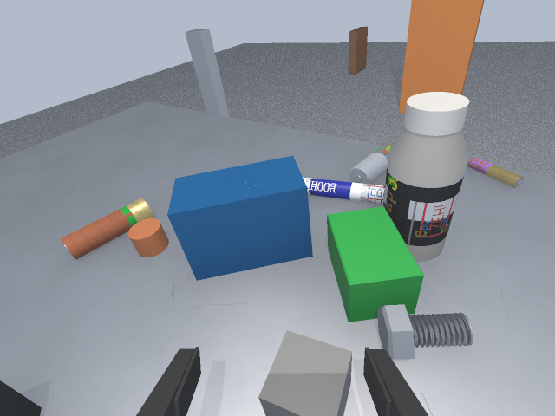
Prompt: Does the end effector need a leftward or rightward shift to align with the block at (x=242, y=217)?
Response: Hmm, left.

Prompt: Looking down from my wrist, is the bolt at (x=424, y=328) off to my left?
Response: No.

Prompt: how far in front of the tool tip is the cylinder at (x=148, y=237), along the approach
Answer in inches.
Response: 4.4 in from the fingertips.

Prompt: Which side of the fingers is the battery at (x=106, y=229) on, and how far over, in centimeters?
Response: Estimate: 14.8 cm to the left.

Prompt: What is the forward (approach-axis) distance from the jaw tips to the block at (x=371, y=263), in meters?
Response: 0.045 m or so.

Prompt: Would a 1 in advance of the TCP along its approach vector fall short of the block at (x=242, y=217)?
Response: Yes.

